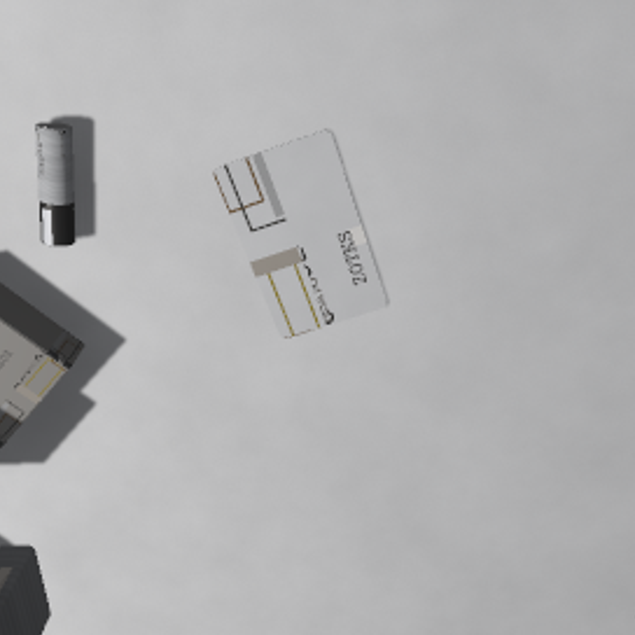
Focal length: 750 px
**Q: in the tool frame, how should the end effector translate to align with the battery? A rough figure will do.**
12 cm left and 2 cm up, then it's aligned.

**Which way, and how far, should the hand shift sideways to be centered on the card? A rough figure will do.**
Looks like 2 cm left.

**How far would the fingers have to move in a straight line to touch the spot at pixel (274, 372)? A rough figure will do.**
Around 24 cm, I'd say.

